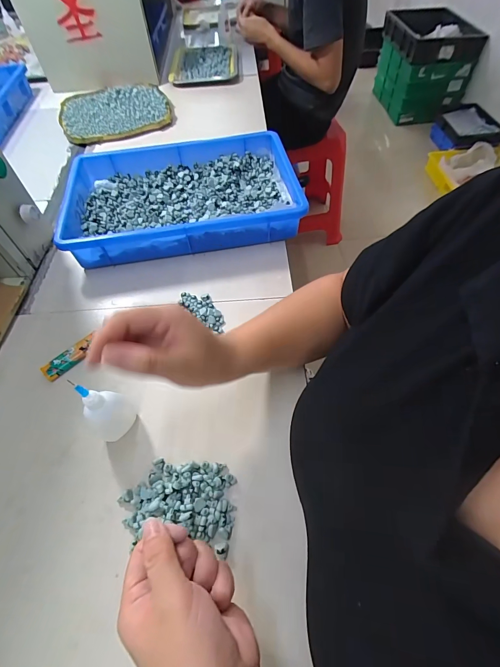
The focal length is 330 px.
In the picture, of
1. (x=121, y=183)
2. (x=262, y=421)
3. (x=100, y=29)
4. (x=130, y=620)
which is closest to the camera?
(x=130, y=620)

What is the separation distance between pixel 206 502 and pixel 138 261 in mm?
366

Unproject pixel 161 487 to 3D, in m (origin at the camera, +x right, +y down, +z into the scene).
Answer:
(-0.085, 0.148, 0.315)

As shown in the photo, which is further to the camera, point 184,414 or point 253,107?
point 253,107

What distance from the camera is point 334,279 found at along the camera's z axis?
1.270ft

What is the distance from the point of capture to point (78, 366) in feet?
1.333

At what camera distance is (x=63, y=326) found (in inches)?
17.82

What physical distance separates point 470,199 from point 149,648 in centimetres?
32.9

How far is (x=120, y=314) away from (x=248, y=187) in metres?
0.448

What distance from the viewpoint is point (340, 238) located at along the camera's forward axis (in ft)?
5.600

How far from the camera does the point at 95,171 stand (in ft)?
1.972

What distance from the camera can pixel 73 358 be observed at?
41.1 cm

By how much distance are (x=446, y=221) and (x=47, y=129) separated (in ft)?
3.194

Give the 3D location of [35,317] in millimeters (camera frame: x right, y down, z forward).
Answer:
(-304, -22, 463)

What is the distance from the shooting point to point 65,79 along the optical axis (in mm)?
915

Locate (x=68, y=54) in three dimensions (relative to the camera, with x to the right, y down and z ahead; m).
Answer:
(-0.480, -0.737, 0.863)

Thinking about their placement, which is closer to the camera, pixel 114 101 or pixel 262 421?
pixel 262 421

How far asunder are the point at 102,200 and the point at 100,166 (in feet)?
0.239

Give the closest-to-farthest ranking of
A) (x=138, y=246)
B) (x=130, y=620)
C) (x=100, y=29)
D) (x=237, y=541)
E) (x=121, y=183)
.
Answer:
(x=130, y=620) < (x=237, y=541) < (x=138, y=246) < (x=121, y=183) < (x=100, y=29)

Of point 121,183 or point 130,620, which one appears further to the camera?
point 121,183

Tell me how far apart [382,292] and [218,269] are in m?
0.300

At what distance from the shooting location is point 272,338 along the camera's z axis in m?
0.334

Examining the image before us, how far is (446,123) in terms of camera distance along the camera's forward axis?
213.3 cm
